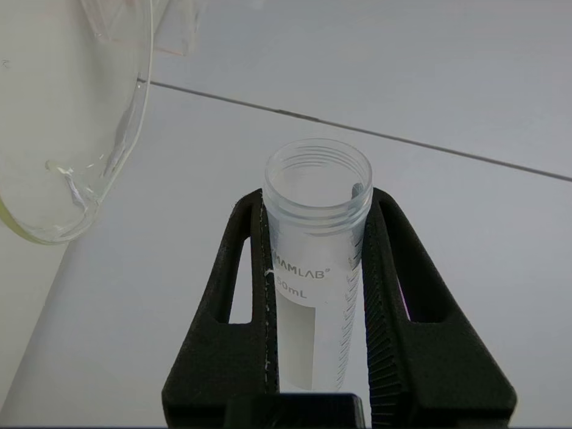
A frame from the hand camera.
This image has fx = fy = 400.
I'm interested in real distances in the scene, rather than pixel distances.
straight-line distance point x=417, y=163 to point x=286, y=52: 19 cm
the emptied tube at x=317, y=237 z distance from camera: 15 cm
foreground pick, point x=539, y=35 vs point x=320, y=347: point x=320, y=347
